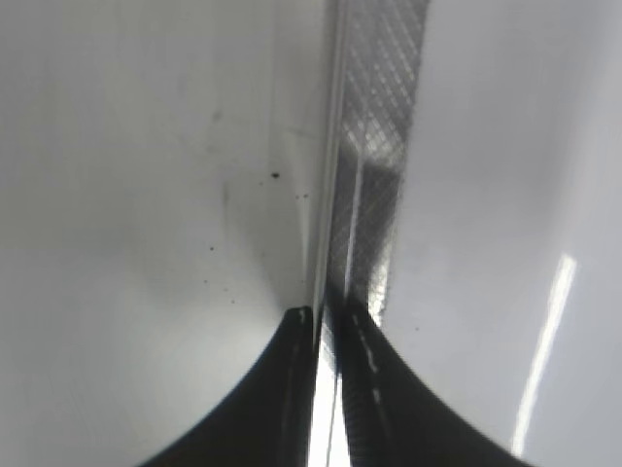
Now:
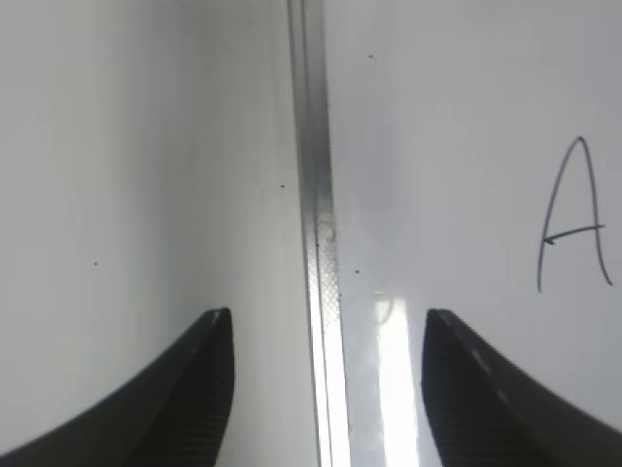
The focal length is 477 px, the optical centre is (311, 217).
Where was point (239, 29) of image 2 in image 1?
out of view
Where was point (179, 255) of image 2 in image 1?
[29, 296]
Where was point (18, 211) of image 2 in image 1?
out of view
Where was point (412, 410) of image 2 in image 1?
out of view
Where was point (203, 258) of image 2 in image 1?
[89, 307]
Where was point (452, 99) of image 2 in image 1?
out of view
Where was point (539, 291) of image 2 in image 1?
out of view
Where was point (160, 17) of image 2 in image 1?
out of view
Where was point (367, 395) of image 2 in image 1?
out of view
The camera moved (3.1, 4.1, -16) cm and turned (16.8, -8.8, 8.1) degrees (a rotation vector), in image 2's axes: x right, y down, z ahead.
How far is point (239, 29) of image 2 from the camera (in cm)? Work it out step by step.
In image 1: out of view, so can't triangulate
Depth ≈ 27.0 cm
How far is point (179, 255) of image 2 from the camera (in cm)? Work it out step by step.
In image 1: (29, 296)
Lens distortion: small
With the camera's turn undone = (29, 296) rotated by (-16.8, 8.8, -8.1) degrees = (121, 476)
Shift in y = 476 − 255 = 221 px
Pixels from centre = 476 − 217 = 259 px
Depth = (focal length × move down − pixels from centre × move ahead) ÷ shift = (477 × 4.1 − 259 × (-16)) ÷ 221 = (1955.7 − (-4144)) ÷ 221 = 6099.7 ÷ 221 = 27.6 cm
